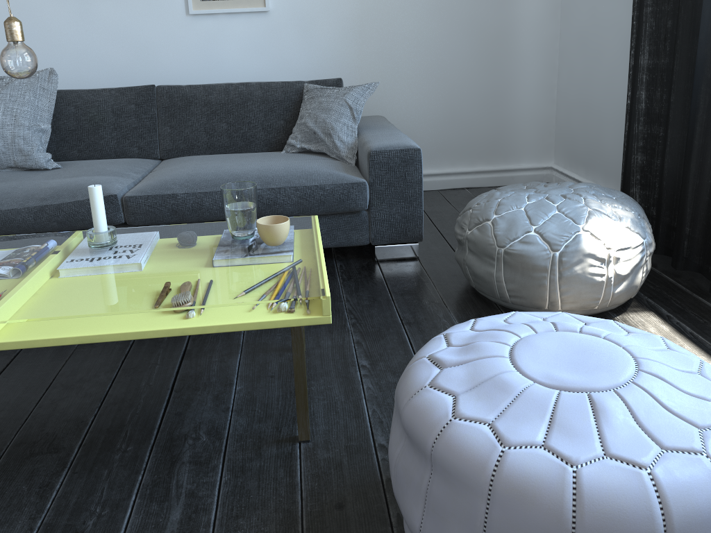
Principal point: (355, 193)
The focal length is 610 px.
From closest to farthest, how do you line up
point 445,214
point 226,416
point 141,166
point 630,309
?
point 226,416 < point 630,309 < point 141,166 < point 445,214

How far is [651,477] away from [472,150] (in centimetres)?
296

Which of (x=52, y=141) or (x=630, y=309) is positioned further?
(x=52, y=141)

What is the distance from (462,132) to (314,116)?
3.70ft

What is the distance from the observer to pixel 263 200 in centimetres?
240

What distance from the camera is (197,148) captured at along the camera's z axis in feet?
10.0

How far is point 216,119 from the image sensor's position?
305 cm

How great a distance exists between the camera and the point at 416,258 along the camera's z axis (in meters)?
2.59

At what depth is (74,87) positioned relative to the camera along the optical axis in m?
3.35

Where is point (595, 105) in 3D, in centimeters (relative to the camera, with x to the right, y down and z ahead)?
(125, -46, 319)

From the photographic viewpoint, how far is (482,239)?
2.04 meters

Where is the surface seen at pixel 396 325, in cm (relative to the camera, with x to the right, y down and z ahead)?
(13, 43, 200)

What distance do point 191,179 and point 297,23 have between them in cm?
133

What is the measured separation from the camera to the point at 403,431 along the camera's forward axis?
1067mm

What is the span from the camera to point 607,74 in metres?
3.05

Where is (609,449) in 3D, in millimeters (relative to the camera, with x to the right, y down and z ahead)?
(354, 356, 851)

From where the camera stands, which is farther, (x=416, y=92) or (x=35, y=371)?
(x=416, y=92)

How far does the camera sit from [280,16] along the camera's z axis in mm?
3374

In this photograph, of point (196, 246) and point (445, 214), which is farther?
point (196, 246)

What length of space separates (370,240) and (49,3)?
7.15 feet

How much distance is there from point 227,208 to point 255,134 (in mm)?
1491

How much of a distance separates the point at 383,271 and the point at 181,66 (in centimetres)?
174

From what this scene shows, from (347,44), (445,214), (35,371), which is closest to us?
(35,371)
